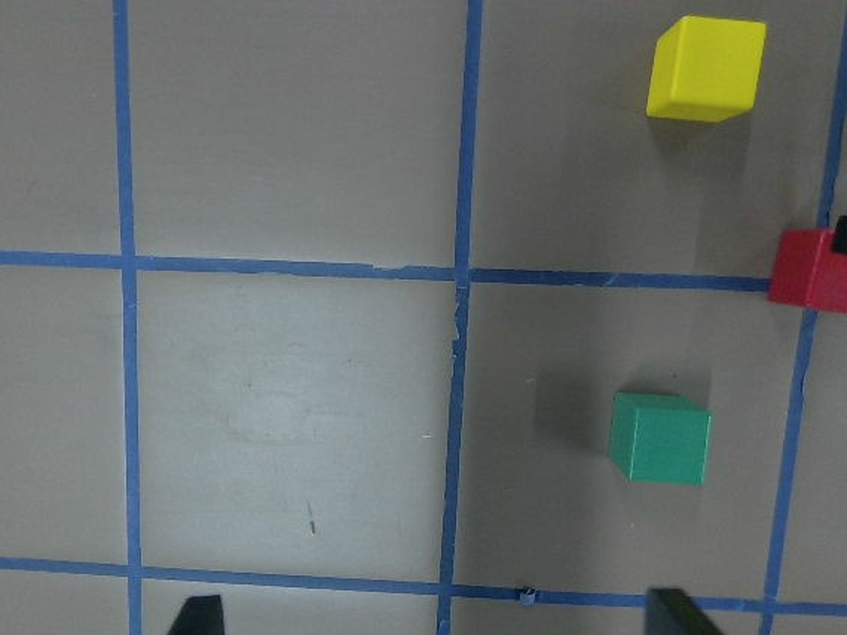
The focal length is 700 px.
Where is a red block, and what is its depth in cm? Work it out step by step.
Location: (809, 278)
Endpoints: (807, 231), (807, 307)
Apparent size = 307 - 231 = 76 px
Actual size ~ 4.8 cm
Distance = focal length * actual size / apparent size = 700 * 4.8 / 76 = 44.2 cm
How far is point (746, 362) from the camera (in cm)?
48.5
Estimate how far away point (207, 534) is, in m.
0.532
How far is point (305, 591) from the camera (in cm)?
53.7
